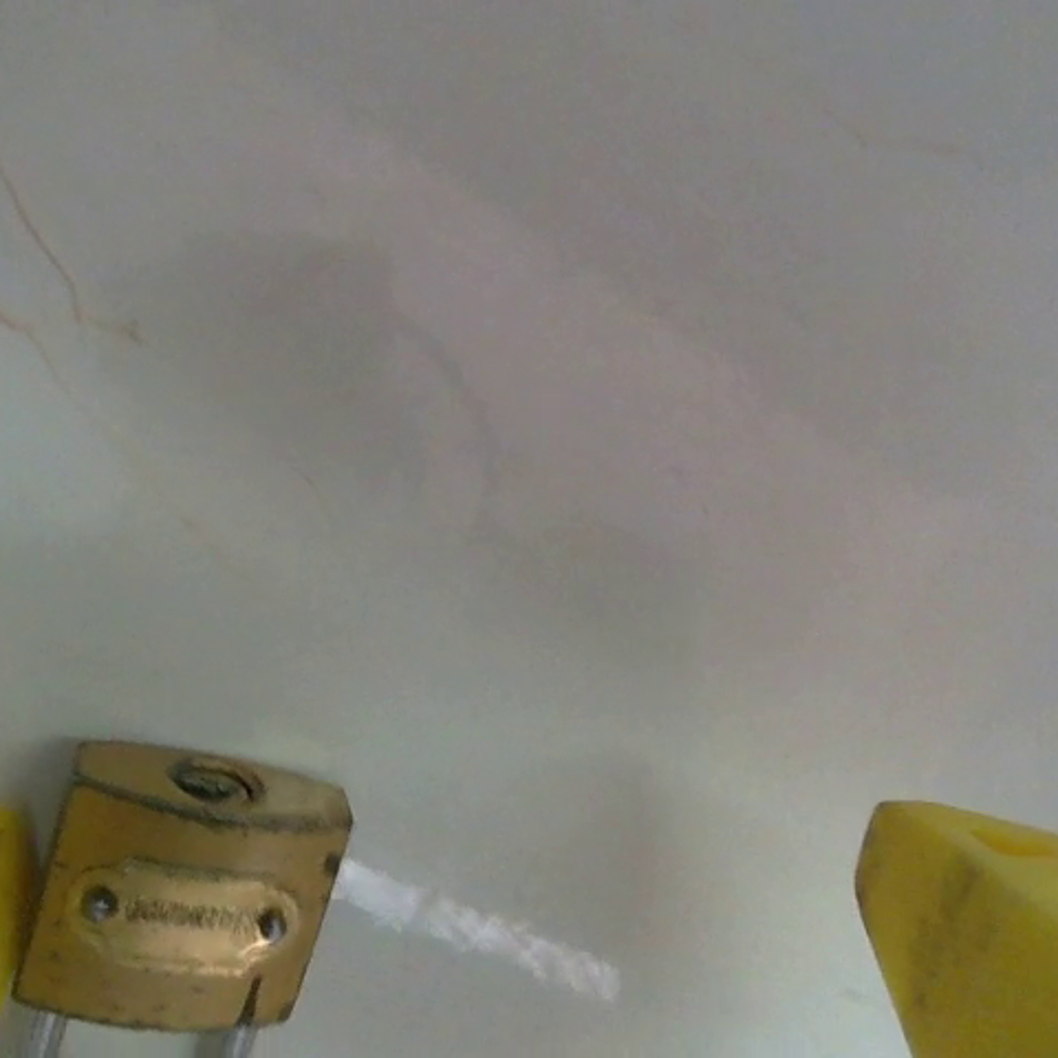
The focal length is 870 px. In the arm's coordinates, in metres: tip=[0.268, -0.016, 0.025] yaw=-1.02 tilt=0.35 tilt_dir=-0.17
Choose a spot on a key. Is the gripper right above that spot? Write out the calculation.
Key: pixel (181, 918)
Spot straight below the gripper: (423, 805)
Gap right in the picture ≈ -0.027 m
Gap up in the picture ≈ 0.000 m
Picture right, in the arm's axes = (cos(yaw), sin(yaw)) = (cos(-1.02), sin(-1.02)) = (0.523, -0.852)
Picture up, in the arm's axes = (-sin(yaw), cos(yaw)) = (0.852, 0.523)
Move = gap right * picture right + gap up * picture up = -0.027 * (0.523, -0.852) + 0.000 * (0.852, 0.523) = (-0.014, 0.023) m
Target = tip + move = (0.268, -0.016) + (-0.014, 0.023) = (0.254, 0.007) m
Length of the move = sqrt((-0.014)^2 + 0.023^2) = 0.027 m
Lined up (within 0.02 m)? 0.027 >= 0.02, so no
